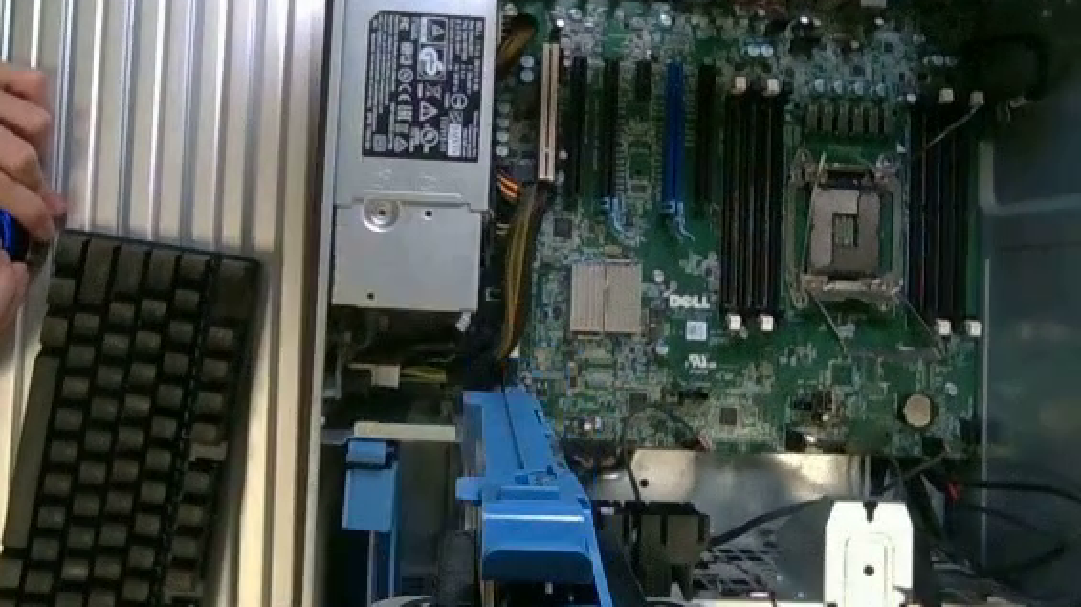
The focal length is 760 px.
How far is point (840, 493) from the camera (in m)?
0.487
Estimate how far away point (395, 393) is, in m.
0.393
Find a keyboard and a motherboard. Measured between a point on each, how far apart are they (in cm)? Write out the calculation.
Keyboard: at (140, 370), depth ≈ 44.5 cm
Motherboard: at (752, 284), depth ≈ 47.8 cm
Difference across the image ≈ 37.9 cm
Depth difference = 47.8 - 44.5 = 3.3 cm
Distance = √(difference across the image² + depth difference²) = √(37.9² + 3.3²) = 38.0 cm
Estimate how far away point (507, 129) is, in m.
0.475
